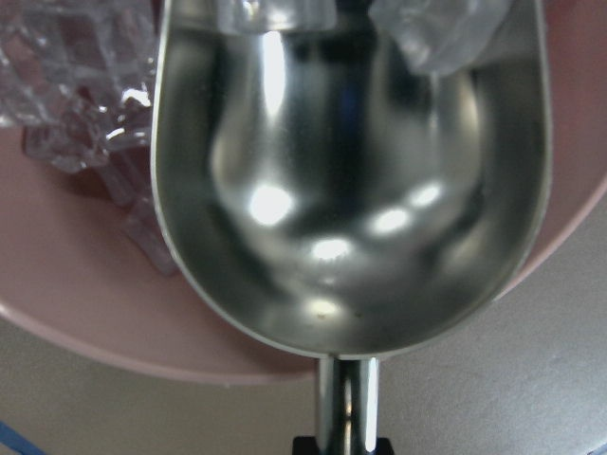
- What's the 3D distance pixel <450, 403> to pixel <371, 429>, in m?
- about 0.209 metres
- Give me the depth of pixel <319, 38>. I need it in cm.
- about 11.9 centimetres
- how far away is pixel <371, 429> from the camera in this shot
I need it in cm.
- about 11.1 centimetres
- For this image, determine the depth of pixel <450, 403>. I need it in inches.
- about 11.5 inches
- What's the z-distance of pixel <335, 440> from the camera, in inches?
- about 4.3 inches
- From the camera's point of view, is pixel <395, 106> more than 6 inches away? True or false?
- false
